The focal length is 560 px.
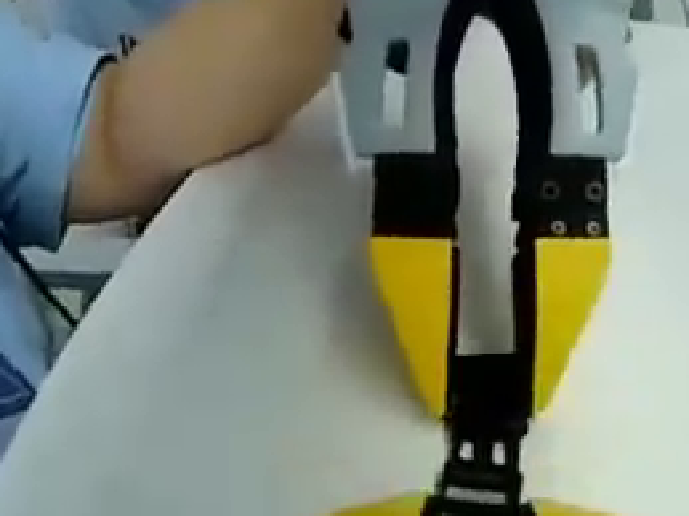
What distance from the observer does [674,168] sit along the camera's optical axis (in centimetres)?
24.4

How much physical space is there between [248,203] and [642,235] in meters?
0.167

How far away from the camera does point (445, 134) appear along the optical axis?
0.137 m

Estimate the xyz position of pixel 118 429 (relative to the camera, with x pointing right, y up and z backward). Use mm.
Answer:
(-70, -49, -153)

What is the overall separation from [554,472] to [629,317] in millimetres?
67

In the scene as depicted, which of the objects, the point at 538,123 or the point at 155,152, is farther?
the point at 155,152

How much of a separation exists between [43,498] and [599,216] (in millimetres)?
170

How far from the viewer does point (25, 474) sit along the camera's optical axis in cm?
14.1

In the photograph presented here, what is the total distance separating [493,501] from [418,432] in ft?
0.097

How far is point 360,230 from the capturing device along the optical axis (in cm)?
22.2

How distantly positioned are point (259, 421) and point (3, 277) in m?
0.149

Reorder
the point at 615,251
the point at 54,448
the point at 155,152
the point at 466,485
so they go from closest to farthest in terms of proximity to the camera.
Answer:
the point at 466,485 < the point at 54,448 < the point at 615,251 < the point at 155,152

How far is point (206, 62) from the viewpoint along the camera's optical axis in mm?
253

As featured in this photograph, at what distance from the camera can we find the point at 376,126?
135mm

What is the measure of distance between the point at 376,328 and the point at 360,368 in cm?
1.7

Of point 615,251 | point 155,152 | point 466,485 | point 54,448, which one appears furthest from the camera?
point 155,152

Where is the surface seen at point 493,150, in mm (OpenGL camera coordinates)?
(72, 54, -268)

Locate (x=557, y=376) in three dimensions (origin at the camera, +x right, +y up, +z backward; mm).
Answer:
(52, -30, -131)

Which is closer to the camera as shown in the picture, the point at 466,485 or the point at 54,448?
the point at 466,485

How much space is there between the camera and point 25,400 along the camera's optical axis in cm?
20.8

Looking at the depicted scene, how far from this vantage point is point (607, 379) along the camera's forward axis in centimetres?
14.8

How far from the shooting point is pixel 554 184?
12.8 cm
